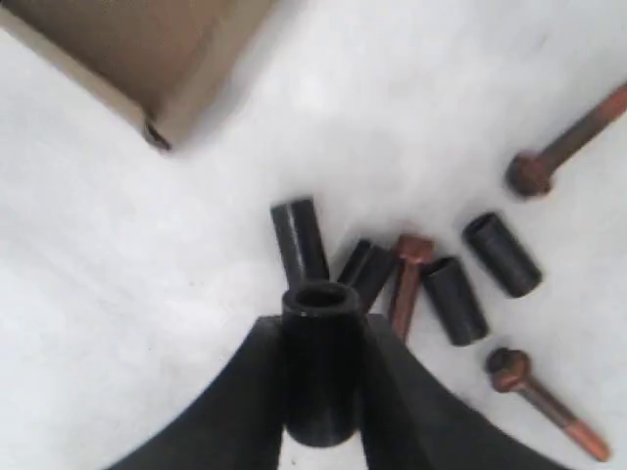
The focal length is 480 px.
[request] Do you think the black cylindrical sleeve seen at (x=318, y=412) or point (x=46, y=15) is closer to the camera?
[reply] Of the black cylindrical sleeve seen at (x=318, y=412) and point (x=46, y=15), the one in front from the camera's view is the black cylindrical sleeve seen at (x=318, y=412).
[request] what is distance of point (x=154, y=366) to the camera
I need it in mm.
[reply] From the viewpoint of this photo, point (x=154, y=366) is 225 mm away.
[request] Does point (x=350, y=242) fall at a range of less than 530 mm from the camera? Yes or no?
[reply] yes
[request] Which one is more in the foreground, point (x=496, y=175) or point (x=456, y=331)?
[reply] Weighing point (x=496, y=175) against point (x=456, y=331) for camera distance, the nearer is point (x=456, y=331).
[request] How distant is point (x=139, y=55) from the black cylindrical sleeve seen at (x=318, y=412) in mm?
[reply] A straight line from the black cylindrical sleeve seen at (x=318, y=412) to point (x=139, y=55) would be 192 mm long.
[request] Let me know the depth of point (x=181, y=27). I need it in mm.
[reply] The camera sees point (x=181, y=27) at a depth of 235 mm.
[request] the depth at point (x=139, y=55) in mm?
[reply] The camera is separated from point (x=139, y=55) by 231 mm.
